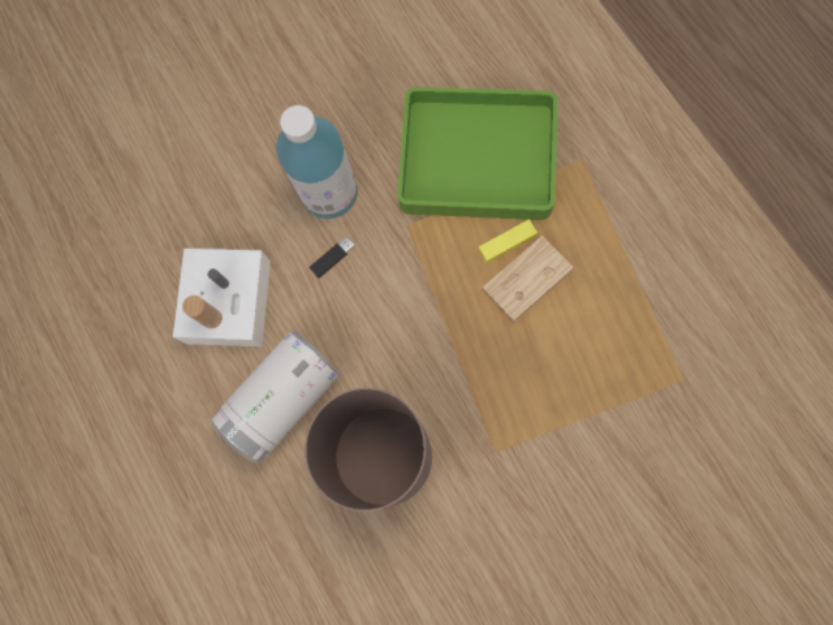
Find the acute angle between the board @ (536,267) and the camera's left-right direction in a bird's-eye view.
41 deg.
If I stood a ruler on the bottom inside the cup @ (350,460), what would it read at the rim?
0.142 metres.
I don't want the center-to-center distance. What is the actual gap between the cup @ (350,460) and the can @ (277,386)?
0.034 metres.
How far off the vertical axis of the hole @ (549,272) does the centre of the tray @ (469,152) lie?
0.153 metres.
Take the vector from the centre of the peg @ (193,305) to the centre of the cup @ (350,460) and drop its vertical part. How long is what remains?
0.221 metres.
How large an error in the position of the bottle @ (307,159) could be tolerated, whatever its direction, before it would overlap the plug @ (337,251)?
0.028 metres.
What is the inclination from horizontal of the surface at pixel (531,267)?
0 deg.
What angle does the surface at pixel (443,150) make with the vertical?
90 deg.
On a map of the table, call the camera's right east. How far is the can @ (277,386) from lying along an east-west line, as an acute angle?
49 deg.
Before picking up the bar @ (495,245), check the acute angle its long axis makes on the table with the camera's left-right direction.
29 deg.
